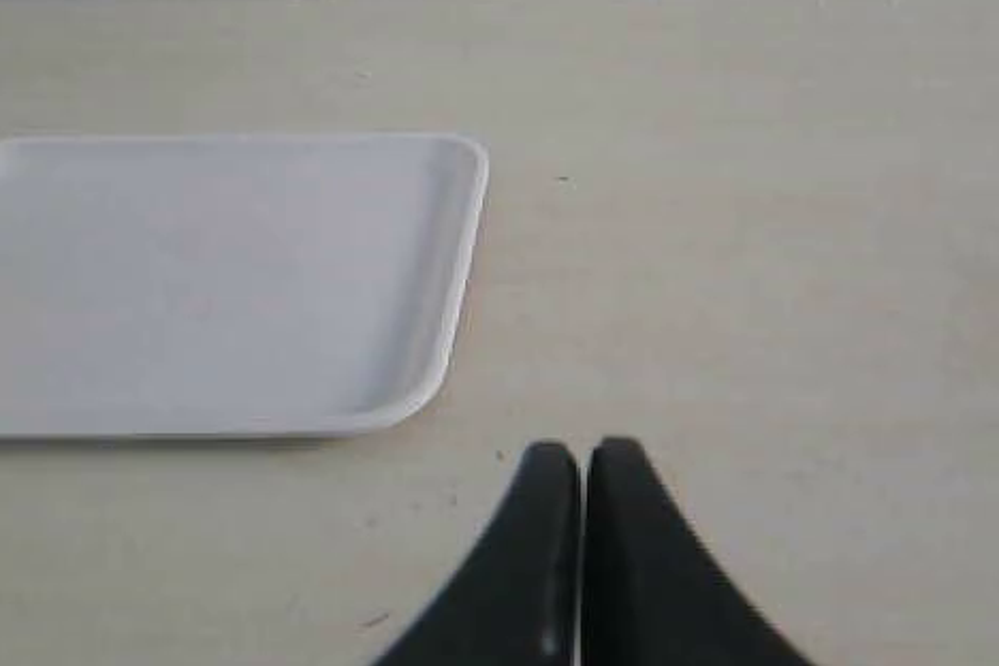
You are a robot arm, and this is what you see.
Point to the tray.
(191, 280)

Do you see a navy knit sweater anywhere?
nope

